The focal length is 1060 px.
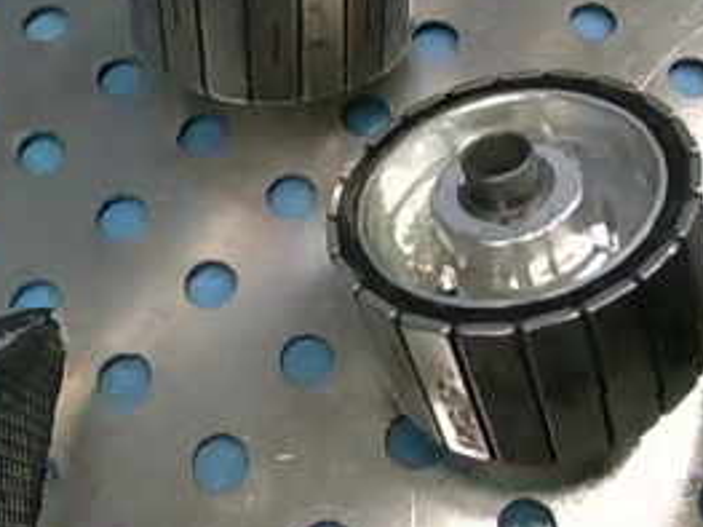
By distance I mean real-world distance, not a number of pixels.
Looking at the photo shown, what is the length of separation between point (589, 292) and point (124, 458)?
0.173 feet

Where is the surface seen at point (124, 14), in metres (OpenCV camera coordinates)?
(-0.032, -0.035, 0.144)

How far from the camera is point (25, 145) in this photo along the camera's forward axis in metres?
0.14

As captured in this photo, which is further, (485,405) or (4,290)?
(4,290)

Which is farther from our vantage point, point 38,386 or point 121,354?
point 121,354

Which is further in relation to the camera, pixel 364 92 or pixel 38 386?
pixel 364 92

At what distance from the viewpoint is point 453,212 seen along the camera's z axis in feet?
0.34

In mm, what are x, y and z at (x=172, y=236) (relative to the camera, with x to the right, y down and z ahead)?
(-22, -3, 128)

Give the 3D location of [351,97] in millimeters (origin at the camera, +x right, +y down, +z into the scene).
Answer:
(0, -22, 136)

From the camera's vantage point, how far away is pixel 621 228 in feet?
0.33

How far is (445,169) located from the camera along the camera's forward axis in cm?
10.8

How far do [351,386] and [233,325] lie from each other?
0.02 meters

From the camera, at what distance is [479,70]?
13.7 cm

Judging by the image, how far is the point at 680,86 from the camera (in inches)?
5.32

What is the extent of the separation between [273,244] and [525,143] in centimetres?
3.6

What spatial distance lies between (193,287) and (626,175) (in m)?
0.05

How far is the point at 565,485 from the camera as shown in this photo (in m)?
0.11

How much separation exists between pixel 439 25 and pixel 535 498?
6.5 cm

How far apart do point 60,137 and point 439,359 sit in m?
0.06

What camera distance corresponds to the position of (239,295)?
123mm

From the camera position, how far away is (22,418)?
0.10m
